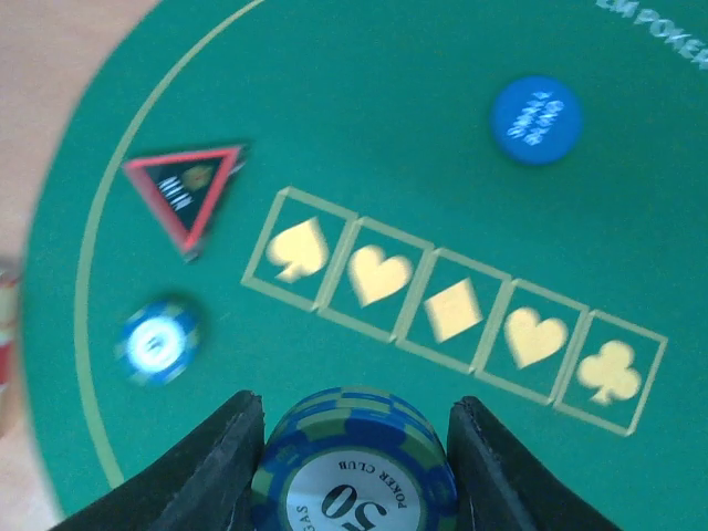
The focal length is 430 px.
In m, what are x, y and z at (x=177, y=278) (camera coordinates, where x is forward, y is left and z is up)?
(0.239, 0.098, -0.007)

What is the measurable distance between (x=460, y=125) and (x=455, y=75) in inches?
1.13

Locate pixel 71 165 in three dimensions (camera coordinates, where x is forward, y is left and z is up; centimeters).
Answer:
(24.4, 16.1, 5.6)

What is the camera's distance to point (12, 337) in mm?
239

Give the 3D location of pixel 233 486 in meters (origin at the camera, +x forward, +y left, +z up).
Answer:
(0.075, 0.021, -0.039)

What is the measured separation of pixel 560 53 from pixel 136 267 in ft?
0.87

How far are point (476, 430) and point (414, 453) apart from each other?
1.3 cm

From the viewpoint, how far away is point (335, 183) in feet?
0.79

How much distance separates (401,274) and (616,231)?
12.0cm

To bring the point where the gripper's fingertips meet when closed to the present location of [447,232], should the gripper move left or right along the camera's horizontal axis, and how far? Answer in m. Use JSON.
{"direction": "right", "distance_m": 0.050}

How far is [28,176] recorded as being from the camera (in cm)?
24.5

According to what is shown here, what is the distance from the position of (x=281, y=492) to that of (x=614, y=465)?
22.1 cm

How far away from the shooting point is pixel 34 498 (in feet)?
0.78

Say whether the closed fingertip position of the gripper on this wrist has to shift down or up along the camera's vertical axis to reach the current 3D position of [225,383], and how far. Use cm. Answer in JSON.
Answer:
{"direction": "down", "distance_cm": 3.1}

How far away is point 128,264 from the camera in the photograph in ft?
0.79

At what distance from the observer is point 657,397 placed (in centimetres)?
23.0

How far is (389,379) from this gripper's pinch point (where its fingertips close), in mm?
142

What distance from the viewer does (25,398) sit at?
238 millimetres

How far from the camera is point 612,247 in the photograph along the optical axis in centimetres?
23.4

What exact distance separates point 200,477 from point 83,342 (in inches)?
8.74

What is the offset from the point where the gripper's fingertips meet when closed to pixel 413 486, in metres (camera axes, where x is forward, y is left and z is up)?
(-0.015, -0.010, -0.007)

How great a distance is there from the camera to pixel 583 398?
231mm
